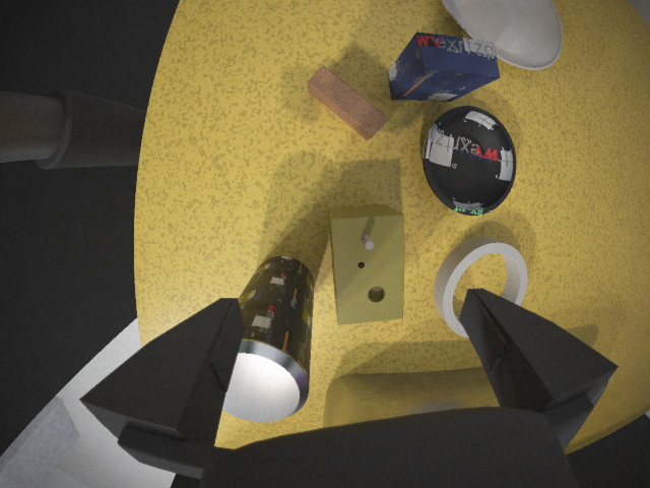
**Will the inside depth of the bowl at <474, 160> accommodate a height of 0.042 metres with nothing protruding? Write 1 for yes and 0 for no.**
0

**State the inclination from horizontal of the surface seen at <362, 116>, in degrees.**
~1 degree

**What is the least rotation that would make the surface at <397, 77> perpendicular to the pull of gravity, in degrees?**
~90 degrees

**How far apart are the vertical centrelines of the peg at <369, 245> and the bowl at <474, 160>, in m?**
~0.109 metres

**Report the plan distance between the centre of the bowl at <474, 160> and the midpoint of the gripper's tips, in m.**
~0.126 metres

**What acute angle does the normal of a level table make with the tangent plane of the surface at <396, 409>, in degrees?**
~0 degrees

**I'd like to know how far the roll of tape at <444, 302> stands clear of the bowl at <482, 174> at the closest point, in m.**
~0.026 metres

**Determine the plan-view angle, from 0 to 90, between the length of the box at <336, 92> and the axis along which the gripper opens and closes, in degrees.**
~42 degrees

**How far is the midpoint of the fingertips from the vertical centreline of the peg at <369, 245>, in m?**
~0.017 metres

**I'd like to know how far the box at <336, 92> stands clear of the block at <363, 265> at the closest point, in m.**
~0.052 metres

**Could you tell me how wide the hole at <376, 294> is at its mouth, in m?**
~0.012 metres

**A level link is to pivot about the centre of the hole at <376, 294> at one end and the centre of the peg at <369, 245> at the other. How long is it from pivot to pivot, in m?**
~0.039 metres

